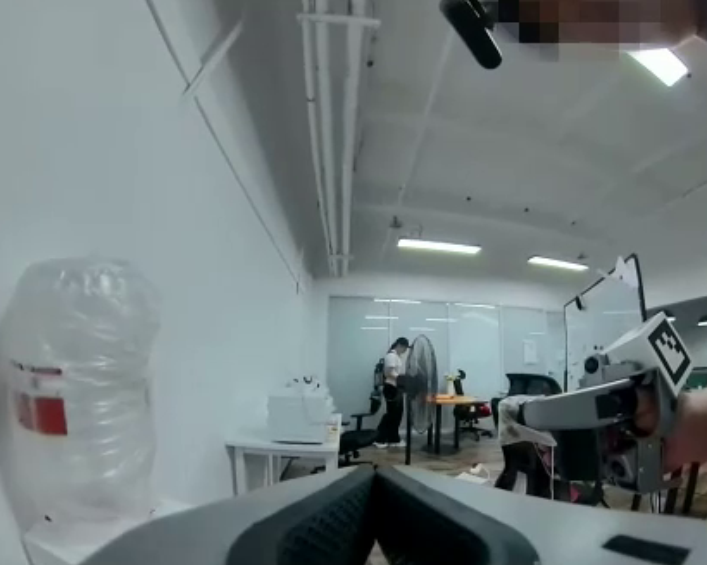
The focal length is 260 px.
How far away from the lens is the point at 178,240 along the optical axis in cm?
91.9

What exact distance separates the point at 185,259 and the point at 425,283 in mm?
3657

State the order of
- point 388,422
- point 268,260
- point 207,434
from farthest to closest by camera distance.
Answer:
point 388,422 → point 268,260 → point 207,434

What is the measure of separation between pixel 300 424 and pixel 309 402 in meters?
0.135

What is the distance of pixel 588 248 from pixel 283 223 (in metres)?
4.887

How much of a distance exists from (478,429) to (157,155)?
4.337m

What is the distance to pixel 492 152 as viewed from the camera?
2.594 metres

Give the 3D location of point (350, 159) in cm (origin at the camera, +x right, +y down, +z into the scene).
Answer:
(-2.8, -97.9, 204.5)

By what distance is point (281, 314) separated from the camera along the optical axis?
95.81 inches

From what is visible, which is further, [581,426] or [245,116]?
[245,116]

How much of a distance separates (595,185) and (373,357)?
394.4cm

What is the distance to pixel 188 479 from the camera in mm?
777

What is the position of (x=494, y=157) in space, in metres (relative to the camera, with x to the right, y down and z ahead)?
(1.526, -1.463, 2.659)

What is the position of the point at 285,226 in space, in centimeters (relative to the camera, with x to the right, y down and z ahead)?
(-67.2, -56.6, 260.6)

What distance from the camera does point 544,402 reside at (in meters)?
0.166

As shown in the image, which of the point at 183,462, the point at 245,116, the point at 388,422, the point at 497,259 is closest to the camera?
the point at 183,462

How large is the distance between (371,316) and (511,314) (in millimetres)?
2376

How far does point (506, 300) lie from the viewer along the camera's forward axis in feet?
13.178

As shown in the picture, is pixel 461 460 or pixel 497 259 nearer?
pixel 461 460

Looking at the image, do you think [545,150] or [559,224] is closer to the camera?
[545,150]

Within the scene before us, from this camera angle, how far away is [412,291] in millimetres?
4099

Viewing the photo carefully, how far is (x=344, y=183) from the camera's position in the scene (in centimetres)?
228.5

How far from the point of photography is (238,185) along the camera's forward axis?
145.9 cm
